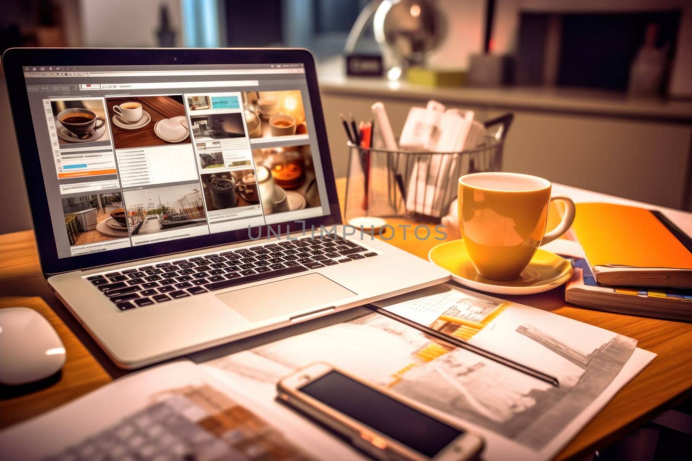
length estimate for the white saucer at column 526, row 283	13.8 centimetres
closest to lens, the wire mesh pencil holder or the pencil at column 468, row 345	the pencil
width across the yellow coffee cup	9.5 centimetres
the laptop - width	32.3 centimetres
